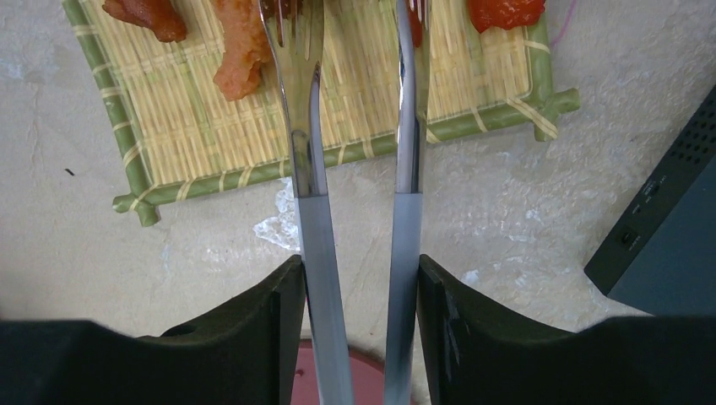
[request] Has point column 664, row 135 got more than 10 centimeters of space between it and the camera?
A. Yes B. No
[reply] A
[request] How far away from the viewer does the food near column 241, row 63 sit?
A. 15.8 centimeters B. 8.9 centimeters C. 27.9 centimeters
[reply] A
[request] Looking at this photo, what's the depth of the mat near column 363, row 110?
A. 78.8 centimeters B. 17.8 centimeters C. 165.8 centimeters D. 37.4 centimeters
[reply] B
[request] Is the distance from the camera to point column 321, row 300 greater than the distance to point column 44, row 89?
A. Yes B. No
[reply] B
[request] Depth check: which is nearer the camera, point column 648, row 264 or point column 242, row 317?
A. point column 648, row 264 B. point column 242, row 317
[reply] B
